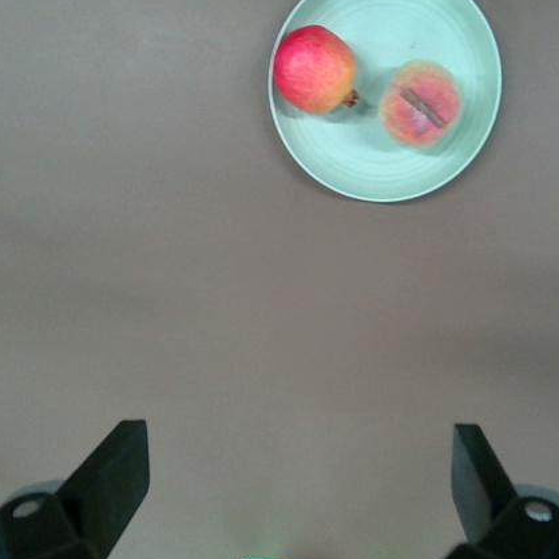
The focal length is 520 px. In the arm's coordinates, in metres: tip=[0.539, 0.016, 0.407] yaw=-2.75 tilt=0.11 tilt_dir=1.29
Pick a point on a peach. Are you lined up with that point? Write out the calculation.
Peach: pixel (420, 103)
Going straight down, the gripper lands at: (350, 227)
Error right in the picture ≈ 0.067 m
Error up in the picture ≈ 0.125 m
Picture right, in the arm's axes = (cos(yaw), sin(yaw)) = (cos(-2.75), sin(-2.75)) = (-0.924, -0.382)
Picture up, in the arm's axes = (-sin(yaw), cos(yaw)) = (0.382, -0.924)
Move = error right × picture right + error up × picture up = 0.067 × (-0.924, -0.382) + 0.125 × (0.382, -0.924) = (-0.014, -0.141) m
New position = tip + move = (0.539, 0.016) + (-0.014, -0.141) = (0.525, -0.125) m
Length of the move = √((-0.014)² + (-0.141)²) = 0.142 m
Lined up (within 0.02 m)? 0.142 ≥ 0.02, so no
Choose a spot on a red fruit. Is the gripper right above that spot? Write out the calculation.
Red fruit: pixel (313, 60)
Going straight down, the gripper lands at: (350, 227)
Error right in the picture ≈ -0.028 m
Error up in the picture ≈ 0.162 m
Picture right, in the arm's axes = (cos(yaw), sin(yaw)) = (cos(-2.75), sin(-2.75)) = (-0.924, -0.382)
Picture up, in the arm's axes = (-sin(yaw), cos(yaw)) = (0.382, -0.924)
Move = error right × picture right + error up × picture up = -0.028 × (-0.924, -0.382) + 0.162 × (0.382, -0.924) = (0.088, -0.139) m
New position = tip + move = (0.539, 0.016) + (0.088, -0.139) = (0.627, -0.123) m
Length of the move = √(0.088² + (-0.139)²) = 0.165 m
Lined up (within 0.02 m)? 0.165 ≥ 0.02, so no
